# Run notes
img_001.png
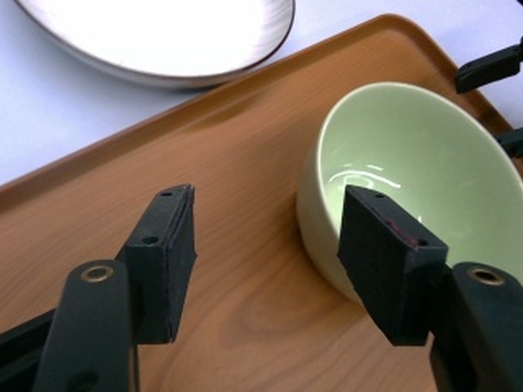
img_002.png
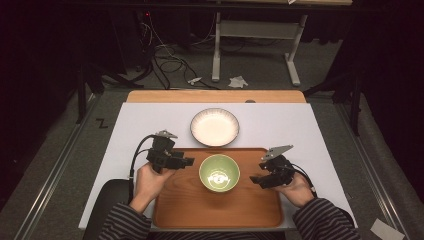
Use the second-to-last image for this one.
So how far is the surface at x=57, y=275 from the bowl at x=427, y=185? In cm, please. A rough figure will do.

approx. 27 cm

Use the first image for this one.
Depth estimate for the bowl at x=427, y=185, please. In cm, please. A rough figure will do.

approx. 29 cm

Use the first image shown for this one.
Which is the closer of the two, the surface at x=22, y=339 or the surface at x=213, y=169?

the surface at x=22, y=339

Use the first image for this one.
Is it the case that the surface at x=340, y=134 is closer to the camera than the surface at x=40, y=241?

nope

